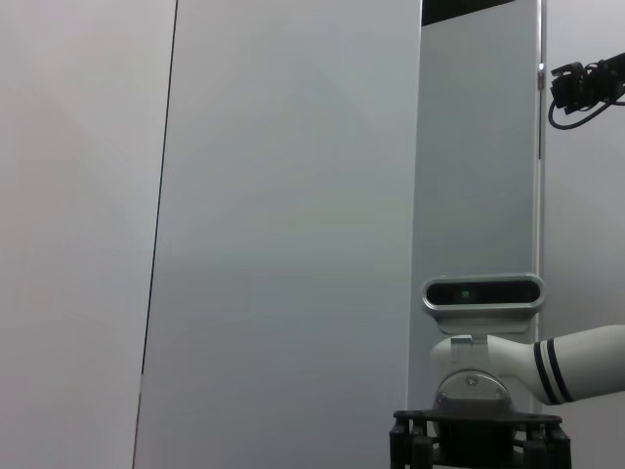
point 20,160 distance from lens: 68.3 centimeters
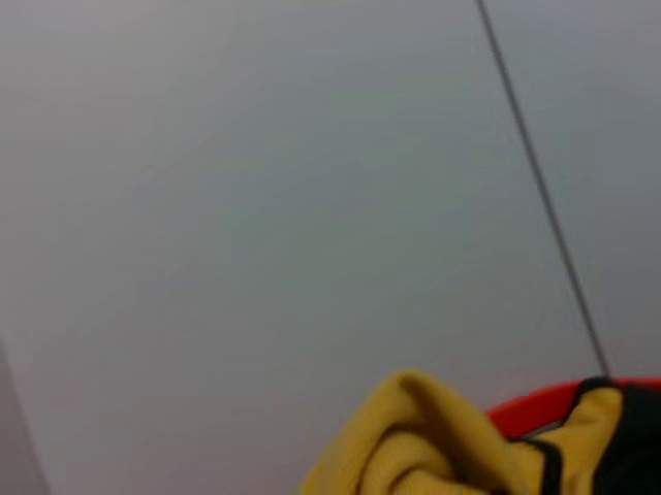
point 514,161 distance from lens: 49.5 centimeters
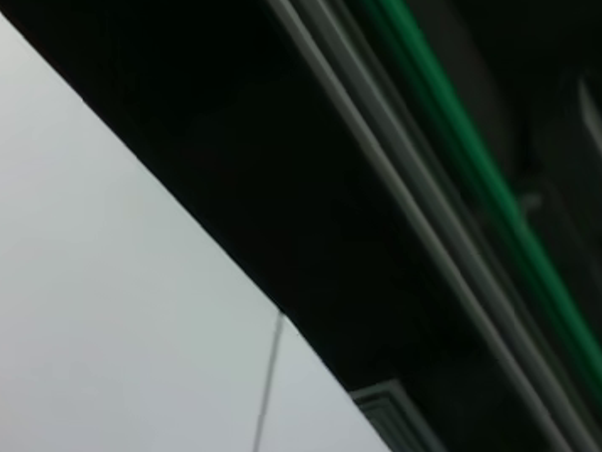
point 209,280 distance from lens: 96.4 centimeters
